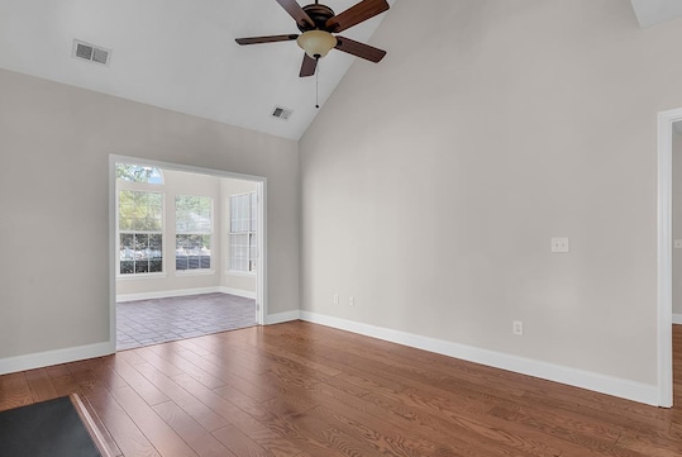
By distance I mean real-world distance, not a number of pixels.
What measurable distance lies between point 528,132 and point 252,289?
621cm

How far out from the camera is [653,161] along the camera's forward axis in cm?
277

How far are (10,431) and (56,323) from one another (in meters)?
1.51

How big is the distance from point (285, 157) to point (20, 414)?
13.6 feet

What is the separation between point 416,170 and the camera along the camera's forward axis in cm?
422

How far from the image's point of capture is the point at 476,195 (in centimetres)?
371

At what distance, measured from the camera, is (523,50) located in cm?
345

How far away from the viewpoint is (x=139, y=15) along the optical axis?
349 centimetres

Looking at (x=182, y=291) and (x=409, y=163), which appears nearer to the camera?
(x=409, y=163)

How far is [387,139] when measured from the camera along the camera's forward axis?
4.53 m

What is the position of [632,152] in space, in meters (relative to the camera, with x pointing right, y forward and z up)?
(2.22, 2.86, 0.57)

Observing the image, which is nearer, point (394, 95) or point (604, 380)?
point (604, 380)

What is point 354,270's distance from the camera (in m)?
4.88

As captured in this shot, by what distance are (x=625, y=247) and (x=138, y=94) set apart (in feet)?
16.0

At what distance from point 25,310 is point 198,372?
1.76 m

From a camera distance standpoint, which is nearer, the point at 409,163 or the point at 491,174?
the point at 491,174

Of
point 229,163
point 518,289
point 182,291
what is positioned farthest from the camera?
point 182,291

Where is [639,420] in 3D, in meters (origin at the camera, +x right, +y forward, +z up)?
(2.01, 2.45, -1.30)

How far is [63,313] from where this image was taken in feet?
12.0

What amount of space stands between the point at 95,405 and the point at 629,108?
15.2 ft

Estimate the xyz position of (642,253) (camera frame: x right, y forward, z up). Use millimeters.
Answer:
(2269, 2801, -195)

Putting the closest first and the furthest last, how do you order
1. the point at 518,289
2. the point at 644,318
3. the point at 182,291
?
the point at 644,318 < the point at 518,289 < the point at 182,291

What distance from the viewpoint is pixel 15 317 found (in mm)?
3401
